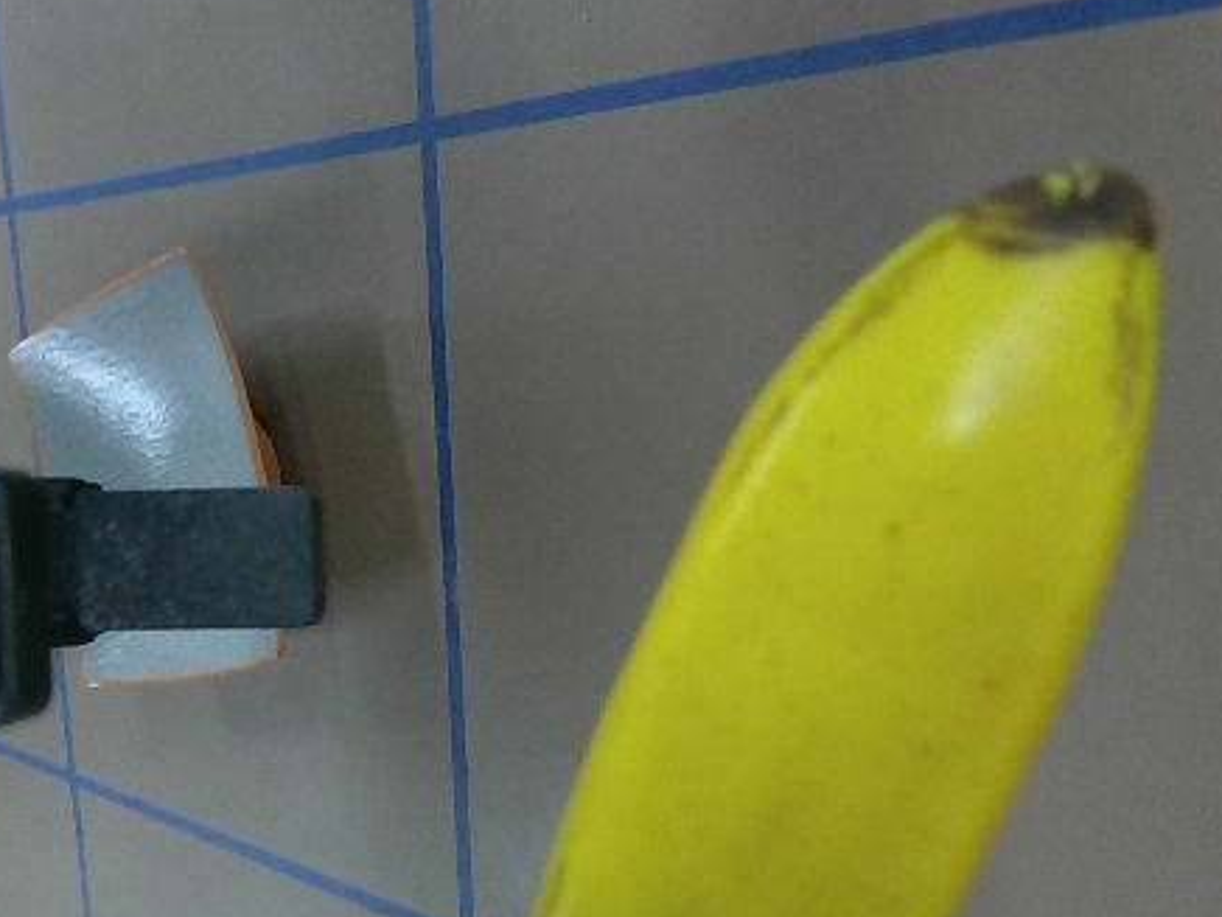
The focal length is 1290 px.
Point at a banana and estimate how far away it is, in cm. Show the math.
Position in the image: (836, 696)
Endpoints: (634, 646), (1010, 799)
Apparent size = sqrt((1010 - 634)^2 + (799 - 646)^2) = 406 px
Real size: about 3.3 cm
Distance = focal length * real size / apparent size = 1290 * 3.3 / 406 = 10.5 cm
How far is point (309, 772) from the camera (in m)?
0.730
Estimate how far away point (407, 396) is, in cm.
62.1
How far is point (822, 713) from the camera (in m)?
0.105
